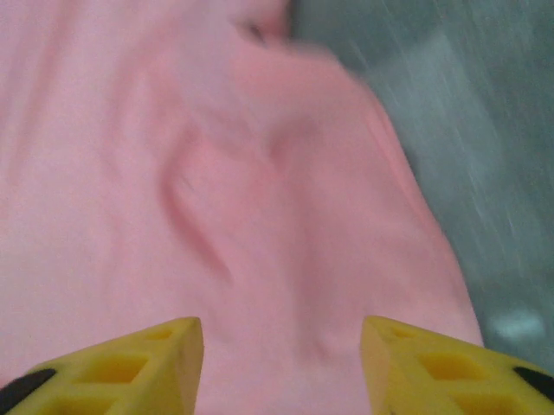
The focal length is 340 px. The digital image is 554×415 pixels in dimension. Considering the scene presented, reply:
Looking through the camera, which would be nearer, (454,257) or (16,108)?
(454,257)

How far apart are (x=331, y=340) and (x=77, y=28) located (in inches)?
9.71

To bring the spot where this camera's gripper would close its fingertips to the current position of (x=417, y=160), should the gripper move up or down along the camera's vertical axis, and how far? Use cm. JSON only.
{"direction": "up", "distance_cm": 5.7}

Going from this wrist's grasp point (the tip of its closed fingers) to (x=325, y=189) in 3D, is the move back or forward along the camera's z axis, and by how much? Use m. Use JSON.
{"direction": "forward", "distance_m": 0.085}

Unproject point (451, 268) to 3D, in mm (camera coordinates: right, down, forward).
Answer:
(83, 31, 163)

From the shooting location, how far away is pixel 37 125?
9.12 inches

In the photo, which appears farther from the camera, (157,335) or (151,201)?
(151,201)

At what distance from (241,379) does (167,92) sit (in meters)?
0.178

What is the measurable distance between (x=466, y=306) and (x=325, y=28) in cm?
15.5

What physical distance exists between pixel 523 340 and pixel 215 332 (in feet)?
0.531

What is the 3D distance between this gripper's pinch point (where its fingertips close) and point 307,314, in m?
0.099

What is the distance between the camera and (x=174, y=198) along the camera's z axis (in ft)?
0.675

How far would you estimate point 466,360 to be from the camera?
0.225 feet

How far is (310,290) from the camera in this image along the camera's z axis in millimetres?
186

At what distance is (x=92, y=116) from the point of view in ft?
0.714

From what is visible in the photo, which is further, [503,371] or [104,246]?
[104,246]

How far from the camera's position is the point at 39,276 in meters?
0.245

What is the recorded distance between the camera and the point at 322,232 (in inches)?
7.11

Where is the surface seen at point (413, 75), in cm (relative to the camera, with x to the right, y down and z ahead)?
(6.4, -6.2, 16.2)

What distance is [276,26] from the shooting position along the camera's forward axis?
0.585 ft

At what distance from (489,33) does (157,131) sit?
7.09 inches

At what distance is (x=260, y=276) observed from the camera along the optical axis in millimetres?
193

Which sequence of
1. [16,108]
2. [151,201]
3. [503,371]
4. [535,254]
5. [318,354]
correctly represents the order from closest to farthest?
[503,371]
[535,254]
[318,354]
[151,201]
[16,108]

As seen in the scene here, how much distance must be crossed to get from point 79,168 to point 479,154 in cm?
23.7

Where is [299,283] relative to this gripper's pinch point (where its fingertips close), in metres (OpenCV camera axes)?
(0.010, 0.008, 0.094)

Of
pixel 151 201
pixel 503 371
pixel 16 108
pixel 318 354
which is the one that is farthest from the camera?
pixel 16 108

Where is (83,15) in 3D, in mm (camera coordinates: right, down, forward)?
(-125, -120, 212)
